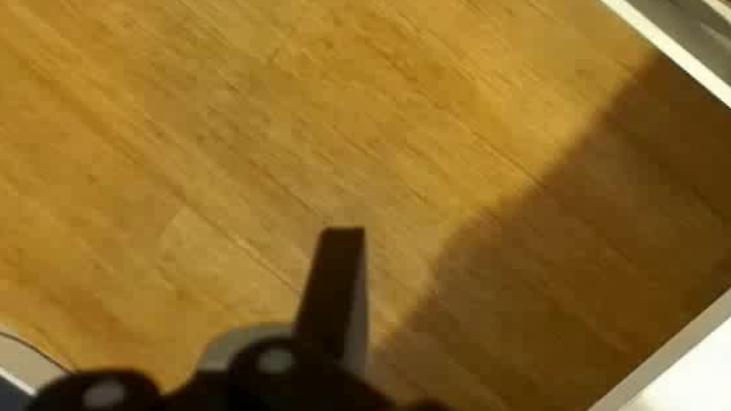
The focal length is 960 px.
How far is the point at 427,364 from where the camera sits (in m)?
1.682

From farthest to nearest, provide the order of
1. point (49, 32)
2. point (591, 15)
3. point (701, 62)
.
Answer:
point (49, 32), point (591, 15), point (701, 62)

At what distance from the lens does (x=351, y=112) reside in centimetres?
152.8

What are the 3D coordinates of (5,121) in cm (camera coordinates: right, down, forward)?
(-63.4, -15.1, 176.5)

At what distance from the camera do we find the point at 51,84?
1696 millimetres

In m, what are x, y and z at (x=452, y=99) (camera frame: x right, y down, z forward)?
(0.134, -0.163, 1.461)

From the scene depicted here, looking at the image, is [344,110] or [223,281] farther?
[223,281]

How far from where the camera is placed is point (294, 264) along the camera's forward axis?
1.693 m

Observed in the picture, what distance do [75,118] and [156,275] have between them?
317 mm

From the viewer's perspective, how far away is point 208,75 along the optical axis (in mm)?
1589

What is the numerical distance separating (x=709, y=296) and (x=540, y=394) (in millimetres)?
344

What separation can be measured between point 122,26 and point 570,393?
37.69 inches

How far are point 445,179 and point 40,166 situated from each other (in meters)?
0.754

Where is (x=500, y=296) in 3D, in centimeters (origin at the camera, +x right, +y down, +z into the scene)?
(22.4, 14.8, 157.7)

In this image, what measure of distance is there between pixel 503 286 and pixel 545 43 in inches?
16.38

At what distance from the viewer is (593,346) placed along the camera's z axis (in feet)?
5.103

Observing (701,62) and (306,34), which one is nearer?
(701,62)

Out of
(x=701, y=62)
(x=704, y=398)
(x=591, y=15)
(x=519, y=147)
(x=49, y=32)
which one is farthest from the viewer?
(x=49, y=32)

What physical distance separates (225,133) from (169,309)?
0.393 metres

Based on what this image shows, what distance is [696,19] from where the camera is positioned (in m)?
0.818

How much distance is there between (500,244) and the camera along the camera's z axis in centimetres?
153.7

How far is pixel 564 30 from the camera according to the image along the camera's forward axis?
1.357 metres

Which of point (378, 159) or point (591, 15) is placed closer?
point (591, 15)
